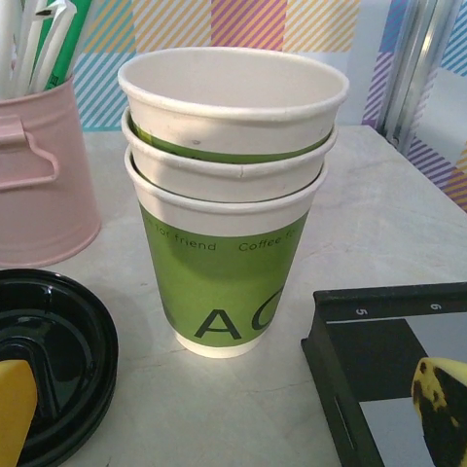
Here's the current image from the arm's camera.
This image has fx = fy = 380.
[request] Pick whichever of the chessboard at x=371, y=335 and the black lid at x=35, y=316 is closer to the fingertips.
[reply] the chessboard
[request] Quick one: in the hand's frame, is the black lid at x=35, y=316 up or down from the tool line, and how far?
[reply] 5.1 cm down
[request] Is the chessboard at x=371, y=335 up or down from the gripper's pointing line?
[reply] down
